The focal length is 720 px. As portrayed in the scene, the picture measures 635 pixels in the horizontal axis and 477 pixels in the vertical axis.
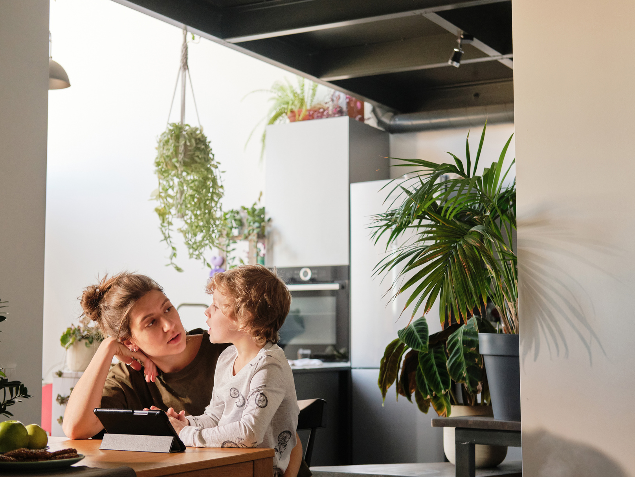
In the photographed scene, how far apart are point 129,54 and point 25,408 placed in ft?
12.8

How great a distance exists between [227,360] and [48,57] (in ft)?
4.45

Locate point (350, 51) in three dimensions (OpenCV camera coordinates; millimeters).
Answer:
(203, -1154, 4419)

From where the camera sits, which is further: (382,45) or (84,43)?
(84,43)

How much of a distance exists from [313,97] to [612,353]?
3.25m

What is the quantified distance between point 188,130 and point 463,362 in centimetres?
192

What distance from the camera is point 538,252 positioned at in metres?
2.41

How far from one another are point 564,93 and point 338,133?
2.34 meters

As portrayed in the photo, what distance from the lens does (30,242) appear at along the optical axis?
2.44m

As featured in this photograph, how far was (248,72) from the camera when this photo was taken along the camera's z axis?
5.46 m

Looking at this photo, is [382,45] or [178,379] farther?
[382,45]

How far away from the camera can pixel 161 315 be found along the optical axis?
2.03m

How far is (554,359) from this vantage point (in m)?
2.37

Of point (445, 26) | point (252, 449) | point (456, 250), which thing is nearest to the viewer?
point (252, 449)

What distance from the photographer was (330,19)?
3517 mm

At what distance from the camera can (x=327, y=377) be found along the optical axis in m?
4.34

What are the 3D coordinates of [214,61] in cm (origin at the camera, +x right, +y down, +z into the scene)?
(-79, -136, 552)

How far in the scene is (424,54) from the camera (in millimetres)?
4258

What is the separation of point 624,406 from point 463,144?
285 centimetres

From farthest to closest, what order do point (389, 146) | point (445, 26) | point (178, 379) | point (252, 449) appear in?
point (389, 146) > point (445, 26) > point (178, 379) > point (252, 449)

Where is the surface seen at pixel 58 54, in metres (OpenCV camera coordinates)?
(-2.07, -1.47, 5.76)

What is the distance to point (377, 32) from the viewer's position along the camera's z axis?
13.7 ft

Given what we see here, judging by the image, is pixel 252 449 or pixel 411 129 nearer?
pixel 252 449
